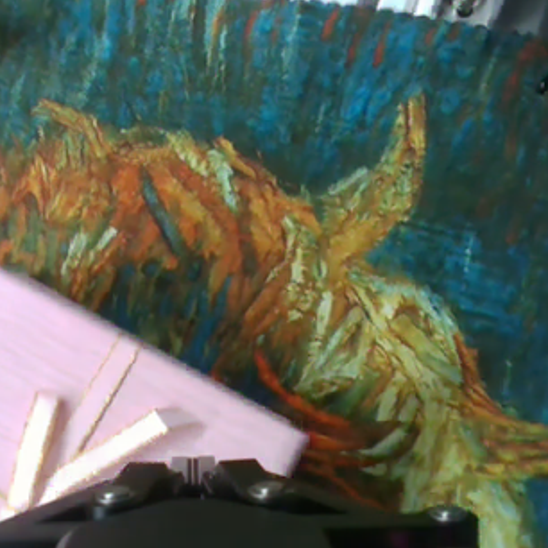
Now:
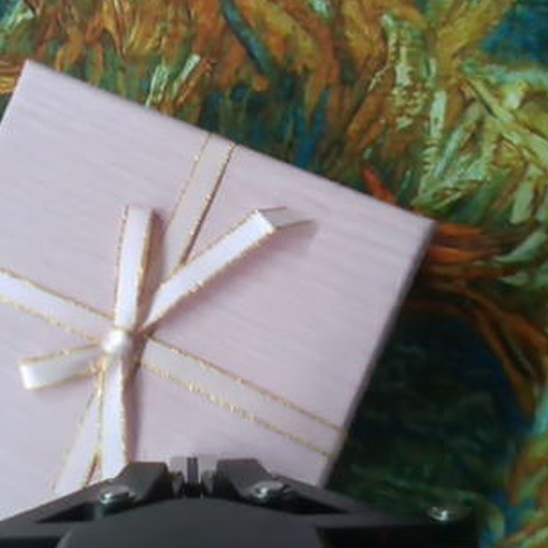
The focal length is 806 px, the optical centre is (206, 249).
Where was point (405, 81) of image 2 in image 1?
[298, 279]
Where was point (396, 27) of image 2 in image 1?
[295, 230]
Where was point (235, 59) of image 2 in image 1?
[149, 237]
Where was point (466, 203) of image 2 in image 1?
[340, 396]
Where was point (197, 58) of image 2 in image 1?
[114, 231]
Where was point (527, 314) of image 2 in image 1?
[382, 500]
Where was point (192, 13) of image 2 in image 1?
[114, 190]
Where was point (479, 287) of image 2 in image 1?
[343, 474]
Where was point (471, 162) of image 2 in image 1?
[348, 360]
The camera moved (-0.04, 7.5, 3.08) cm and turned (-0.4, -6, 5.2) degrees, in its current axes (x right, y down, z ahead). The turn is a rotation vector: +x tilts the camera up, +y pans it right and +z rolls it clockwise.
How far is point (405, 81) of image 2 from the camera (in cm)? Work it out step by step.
In image 1: (298, 279)
Lens distortion: small
With the camera's turn undone = (298, 279) rotated by (0.4, 6, -5.2) degrees = (387, 261)
Shift in y = 261 - 81 = 180 px
Pixels from centre = 261 - 249 = 12 px
Depth = (focal length · move down - pixels from centre · move ahead) / shift = (806 · 7.5 - 12 · 3.08) / 180 = (6045 - 36.96) / 180 = 6008.04 / 180 = 33.4 cm
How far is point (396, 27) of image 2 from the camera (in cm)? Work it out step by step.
In image 1: (295, 230)
Lens distortion: small
With the camera's turn undone = (295, 230) rotated by (0.4, 6, -5.2) degrees = (379, 212)
Shift in y = 212 - 27 = 185 px
Pixels from centre = 212 - 249 = -37 px
Depth = (focal length · move down - pixels from centre · move ahead) / shift = (806 · 7.5 - (-37) · 3.08) / 185 = (6045 - (-113.96)) / 185 = 6158.96 / 185 = 33.3 cm
